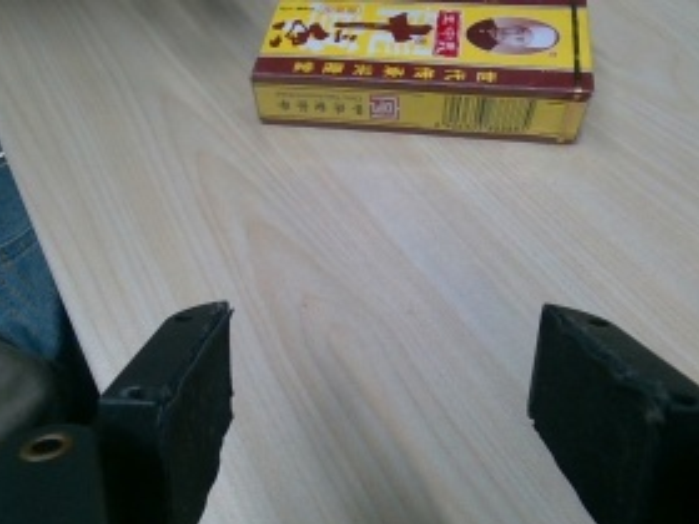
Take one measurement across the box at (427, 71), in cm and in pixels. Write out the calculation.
True size ≈ 11.9 cm
Endpoints: (253, 71), (590, 71)
Size in pixels = 590 − 253 = 337 px
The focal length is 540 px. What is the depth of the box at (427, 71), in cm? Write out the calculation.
Distance from the camera = focal length × true size / size in pixels = 540 × 11.9 / 337 = 19.1 cm
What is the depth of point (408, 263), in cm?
18.0
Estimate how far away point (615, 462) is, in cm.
7.6
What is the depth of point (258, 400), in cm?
16.1
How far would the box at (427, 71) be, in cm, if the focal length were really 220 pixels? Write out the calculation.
Distance from the camera = focal length × true size / size in pixels = 220 × 11.9 / 337 = 7.8 cm
